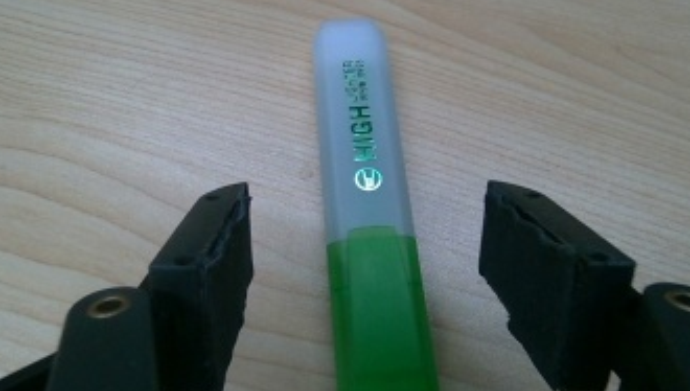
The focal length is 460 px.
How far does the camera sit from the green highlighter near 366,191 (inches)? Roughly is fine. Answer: 5 inches
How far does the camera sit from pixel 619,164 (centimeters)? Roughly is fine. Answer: 14 centimeters
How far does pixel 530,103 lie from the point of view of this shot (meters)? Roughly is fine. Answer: 0.15 meters
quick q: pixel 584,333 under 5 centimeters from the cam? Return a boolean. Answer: false
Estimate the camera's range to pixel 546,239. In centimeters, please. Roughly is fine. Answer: 8 centimeters
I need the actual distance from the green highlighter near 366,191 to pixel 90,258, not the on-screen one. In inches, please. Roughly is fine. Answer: 3 inches
